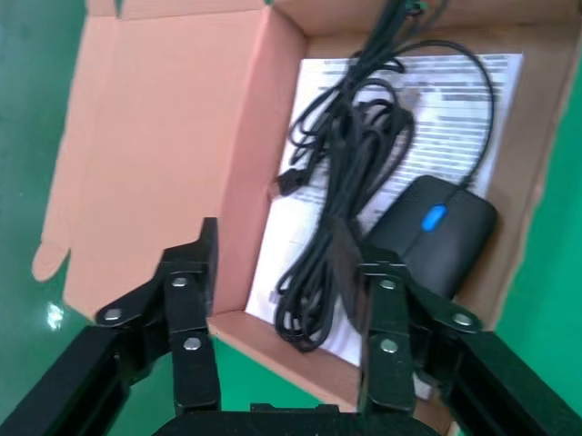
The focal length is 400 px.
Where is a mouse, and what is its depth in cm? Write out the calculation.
Position in the image: (436, 224)
Endpoints: (391, 205), (477, 257)
Apparent span = √((477 - 391)² + (257 - 205)²) = 100 px
Physical span ≈ 5.4 cm
Depth = focal length · physical span / apparent span = 400 · 5.4 / 100 = 21.6 cm
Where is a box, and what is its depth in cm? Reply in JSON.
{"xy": [184, 88], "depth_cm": 31.1}
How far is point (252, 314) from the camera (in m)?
0.320
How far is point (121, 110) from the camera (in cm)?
35.6
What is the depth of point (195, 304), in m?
0.109
